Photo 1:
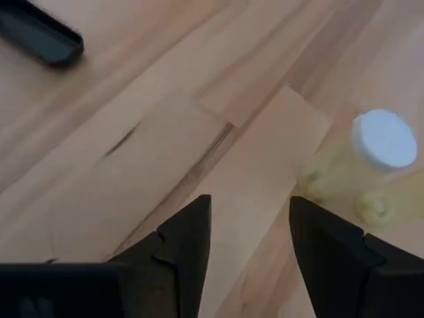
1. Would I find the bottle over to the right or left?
Right
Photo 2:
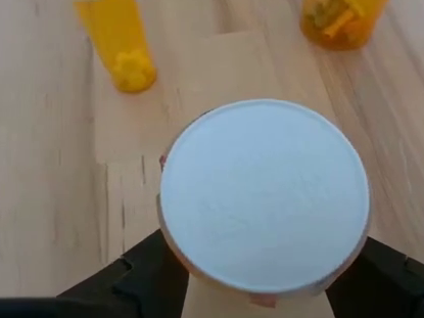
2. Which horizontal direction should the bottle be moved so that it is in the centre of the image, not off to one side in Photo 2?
Left
